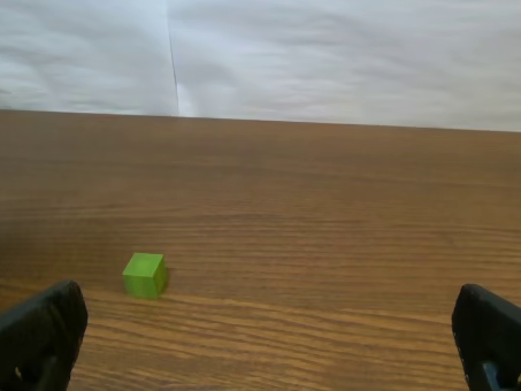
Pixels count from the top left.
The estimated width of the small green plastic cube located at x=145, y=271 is 36mm.
